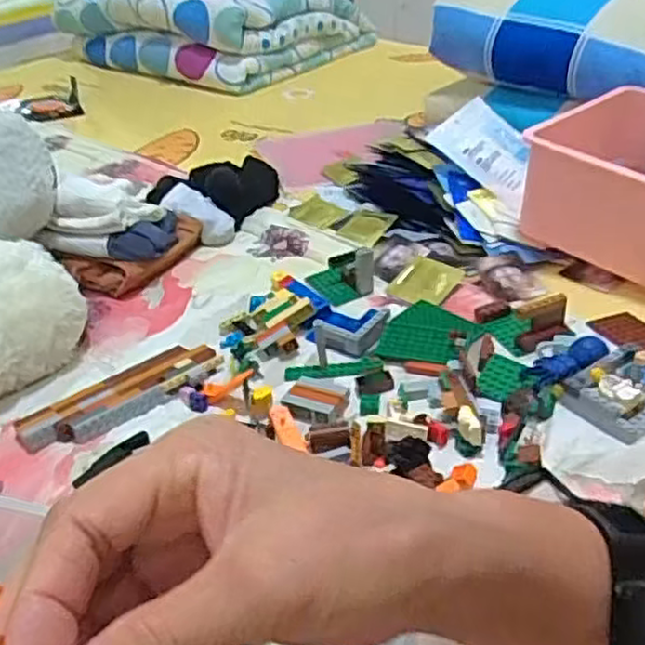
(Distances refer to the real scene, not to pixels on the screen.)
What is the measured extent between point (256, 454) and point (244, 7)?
1271 millimetres

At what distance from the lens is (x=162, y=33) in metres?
1.400

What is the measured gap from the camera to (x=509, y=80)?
95.6 centimetres

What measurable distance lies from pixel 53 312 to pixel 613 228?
530mm

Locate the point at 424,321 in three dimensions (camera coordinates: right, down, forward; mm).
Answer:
(97, -1, 666)

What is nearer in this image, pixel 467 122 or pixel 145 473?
pixel 145 473

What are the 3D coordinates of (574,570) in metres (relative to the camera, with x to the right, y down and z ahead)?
(0.085, 0.083, 0.234)

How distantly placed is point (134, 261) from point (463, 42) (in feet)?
1.774

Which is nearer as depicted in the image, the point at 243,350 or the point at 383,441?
the point at 383,441

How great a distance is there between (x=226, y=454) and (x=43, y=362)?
18.73 inches

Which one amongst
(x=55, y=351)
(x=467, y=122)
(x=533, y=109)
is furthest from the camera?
(x=533, y=109)

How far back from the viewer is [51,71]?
1.494 metres

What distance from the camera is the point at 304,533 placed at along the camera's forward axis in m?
0.191

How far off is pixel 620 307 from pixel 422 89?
0.932 metres

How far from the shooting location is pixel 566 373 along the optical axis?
56.1cm

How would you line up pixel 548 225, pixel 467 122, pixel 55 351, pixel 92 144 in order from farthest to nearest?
pixel 92 144 → pixel 467 122 → pixel 548 225 → pixel 55 351

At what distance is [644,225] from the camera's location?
66.9 centimetres

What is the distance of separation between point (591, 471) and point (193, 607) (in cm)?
38.1

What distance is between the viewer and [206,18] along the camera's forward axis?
134.6cm

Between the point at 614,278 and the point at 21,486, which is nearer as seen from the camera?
the point at 21,486

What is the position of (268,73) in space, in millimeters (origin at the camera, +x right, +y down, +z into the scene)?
(-103, -480, 1376)

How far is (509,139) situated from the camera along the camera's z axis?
82.7 centimetres

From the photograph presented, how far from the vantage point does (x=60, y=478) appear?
0.543m
